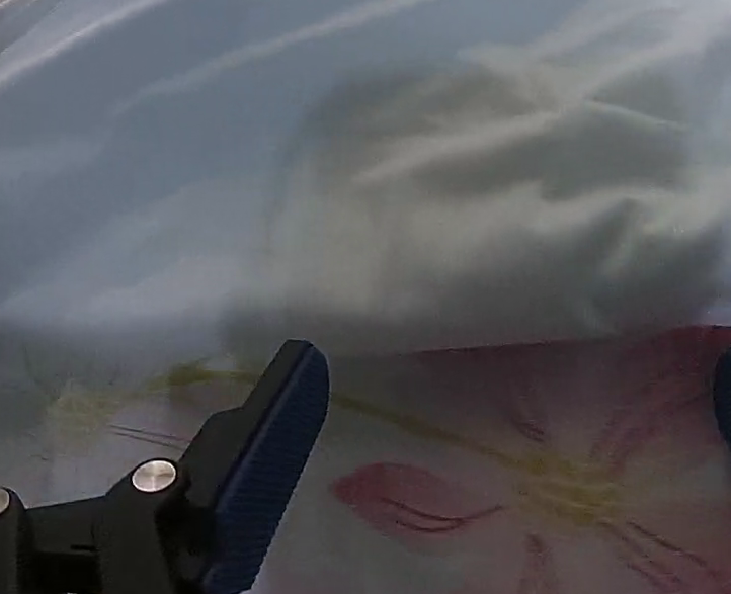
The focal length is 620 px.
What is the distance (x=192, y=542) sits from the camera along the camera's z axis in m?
0.081

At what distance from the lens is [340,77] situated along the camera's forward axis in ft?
0.543

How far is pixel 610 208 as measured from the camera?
11.8 cm

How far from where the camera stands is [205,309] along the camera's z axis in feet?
0.504

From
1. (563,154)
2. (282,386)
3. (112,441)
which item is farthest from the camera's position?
(112,441)

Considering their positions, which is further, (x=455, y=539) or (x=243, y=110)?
(x=243, y=110)

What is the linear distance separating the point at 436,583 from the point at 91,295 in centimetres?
11.9

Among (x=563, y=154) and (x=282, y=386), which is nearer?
(x=282, y=386)

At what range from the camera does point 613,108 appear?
5.25 inches

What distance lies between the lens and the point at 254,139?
0.552 ft

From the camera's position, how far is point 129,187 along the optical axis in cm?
17.4

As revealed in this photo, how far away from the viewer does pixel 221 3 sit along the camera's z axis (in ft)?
0.565

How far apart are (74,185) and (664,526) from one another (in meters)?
0.176

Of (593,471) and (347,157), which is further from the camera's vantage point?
(347,157)

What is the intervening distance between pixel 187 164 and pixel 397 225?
0.070 metres

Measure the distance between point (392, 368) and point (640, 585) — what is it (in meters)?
0.069

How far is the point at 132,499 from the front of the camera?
0.269 feet

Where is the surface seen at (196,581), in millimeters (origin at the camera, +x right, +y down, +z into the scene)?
(-24, 37, 74)

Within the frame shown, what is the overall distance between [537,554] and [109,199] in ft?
0.478

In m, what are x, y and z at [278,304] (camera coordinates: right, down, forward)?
(-0.020, 0.002, 0.145)

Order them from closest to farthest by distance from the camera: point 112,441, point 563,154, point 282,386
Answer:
1. point 282,386
2. point 563,154
3. point 112,441

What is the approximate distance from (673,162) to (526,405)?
0.201 feet

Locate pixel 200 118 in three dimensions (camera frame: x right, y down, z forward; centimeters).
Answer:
(-4.9, -4.8, 17.1)
